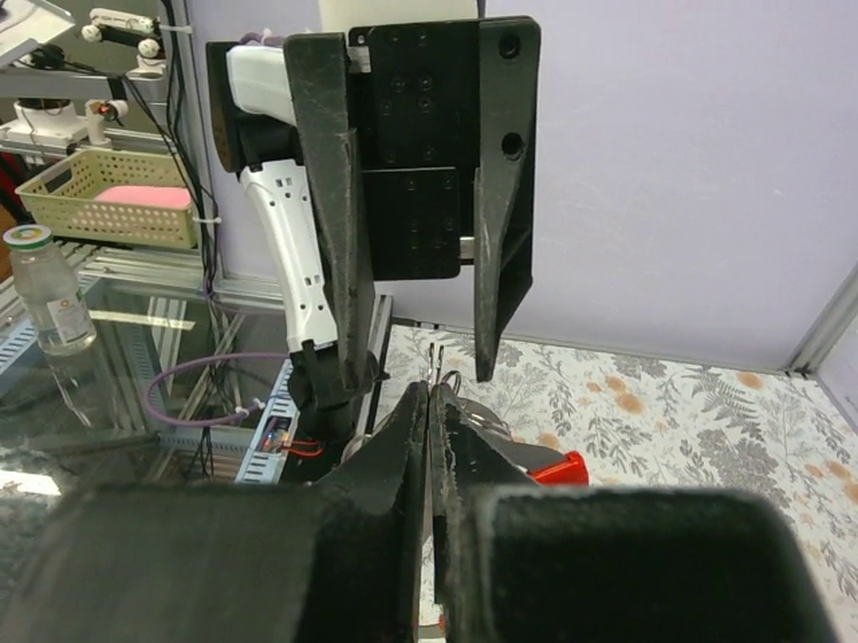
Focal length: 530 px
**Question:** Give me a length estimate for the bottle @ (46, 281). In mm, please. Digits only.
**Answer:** 172

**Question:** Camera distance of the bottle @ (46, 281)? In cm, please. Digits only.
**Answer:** 62.5

